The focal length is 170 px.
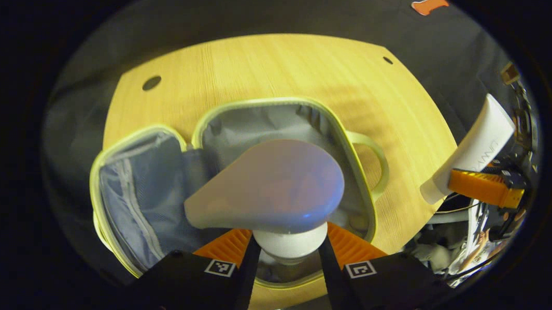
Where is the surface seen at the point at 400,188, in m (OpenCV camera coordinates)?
(0.282, 0.088, 0.295)

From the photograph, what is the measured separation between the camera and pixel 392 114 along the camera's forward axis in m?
0.369

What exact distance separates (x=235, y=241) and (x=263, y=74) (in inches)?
14.89

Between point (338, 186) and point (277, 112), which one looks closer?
point (338, 186)

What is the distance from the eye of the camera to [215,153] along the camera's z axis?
252 mm

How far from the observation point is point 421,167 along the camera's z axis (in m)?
0.321

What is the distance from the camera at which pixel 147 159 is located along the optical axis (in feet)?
0.708

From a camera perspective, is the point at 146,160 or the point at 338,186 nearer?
the point at 338,186

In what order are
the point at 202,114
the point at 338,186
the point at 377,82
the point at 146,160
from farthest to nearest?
the point at 377,82, the point at 202,114, the point at 146,160, the point at 338,186

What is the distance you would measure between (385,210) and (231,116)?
0.361 metres

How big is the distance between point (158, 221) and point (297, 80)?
0.429 metres

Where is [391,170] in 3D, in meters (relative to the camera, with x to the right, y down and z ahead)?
(0.257, 0.041, 0.307)

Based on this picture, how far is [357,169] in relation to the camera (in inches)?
8.94

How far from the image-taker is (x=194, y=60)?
0.340 meters

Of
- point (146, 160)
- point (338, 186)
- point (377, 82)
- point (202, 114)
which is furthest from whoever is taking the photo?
point (377, 82)

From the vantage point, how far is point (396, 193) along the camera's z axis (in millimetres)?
290

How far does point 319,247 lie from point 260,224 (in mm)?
73

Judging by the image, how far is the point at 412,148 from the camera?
0.338 m

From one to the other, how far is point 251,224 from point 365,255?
0.258 feet

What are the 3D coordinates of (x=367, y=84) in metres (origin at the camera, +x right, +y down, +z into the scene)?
(0.265, -0.241, 0.395)

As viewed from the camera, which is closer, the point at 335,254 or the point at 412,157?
the point at 335,254

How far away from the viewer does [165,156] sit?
0.710 ft

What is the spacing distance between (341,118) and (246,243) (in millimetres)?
327
